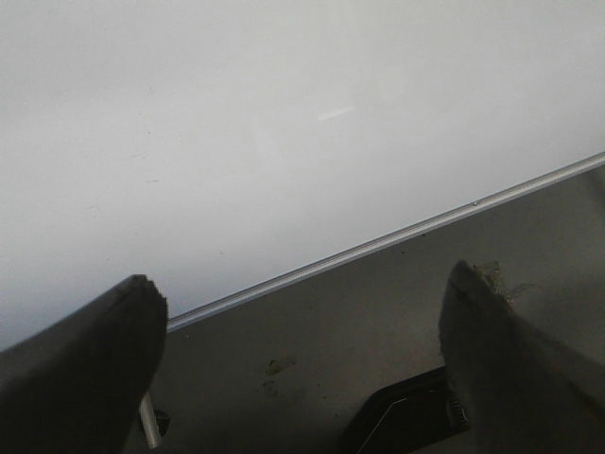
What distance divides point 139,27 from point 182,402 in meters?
1.01

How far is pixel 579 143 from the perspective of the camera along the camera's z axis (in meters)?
0.45

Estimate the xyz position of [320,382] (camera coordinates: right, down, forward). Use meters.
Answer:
(0.041, 0.408, 1.076)

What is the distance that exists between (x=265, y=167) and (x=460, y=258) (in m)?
0.90

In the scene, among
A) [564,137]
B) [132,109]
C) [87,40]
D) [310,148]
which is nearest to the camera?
[87,40]

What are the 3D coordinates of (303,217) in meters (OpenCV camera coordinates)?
(0.001, 0.010, 0.403)

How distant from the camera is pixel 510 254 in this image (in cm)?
113.0

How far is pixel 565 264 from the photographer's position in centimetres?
111.8

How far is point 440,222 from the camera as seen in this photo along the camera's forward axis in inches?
18.32

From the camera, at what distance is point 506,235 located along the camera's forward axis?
1142 mm

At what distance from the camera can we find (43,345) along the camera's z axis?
0.08 metres

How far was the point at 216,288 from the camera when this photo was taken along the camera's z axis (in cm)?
43.1

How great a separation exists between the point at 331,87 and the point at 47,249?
23.8 cm

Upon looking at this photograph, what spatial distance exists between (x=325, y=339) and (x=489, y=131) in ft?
2.64

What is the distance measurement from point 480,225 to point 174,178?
0.98 metres

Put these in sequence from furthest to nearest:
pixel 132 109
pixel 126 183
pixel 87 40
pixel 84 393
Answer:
pixel 126 183, pixel 132 109, pixel 87 40, pixel 84 393

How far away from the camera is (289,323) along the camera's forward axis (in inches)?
43.88

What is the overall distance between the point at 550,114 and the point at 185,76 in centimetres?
31.1

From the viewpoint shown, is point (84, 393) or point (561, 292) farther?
point (561, 292)

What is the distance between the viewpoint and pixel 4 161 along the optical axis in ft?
0.95

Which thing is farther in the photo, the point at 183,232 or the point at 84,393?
the point at 183,232

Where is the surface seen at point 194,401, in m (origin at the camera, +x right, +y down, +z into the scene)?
(-0.252, 0.452, 1.080)
